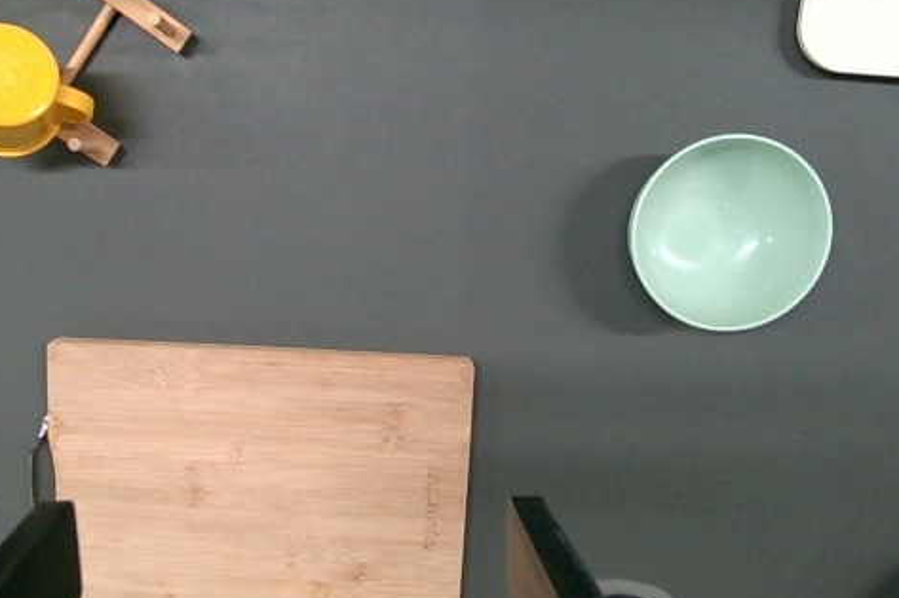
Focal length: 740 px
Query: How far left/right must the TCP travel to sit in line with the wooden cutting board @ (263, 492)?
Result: 53 mm to the left
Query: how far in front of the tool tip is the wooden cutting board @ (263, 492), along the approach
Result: ~404 mm
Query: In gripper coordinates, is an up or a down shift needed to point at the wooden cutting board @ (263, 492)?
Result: down
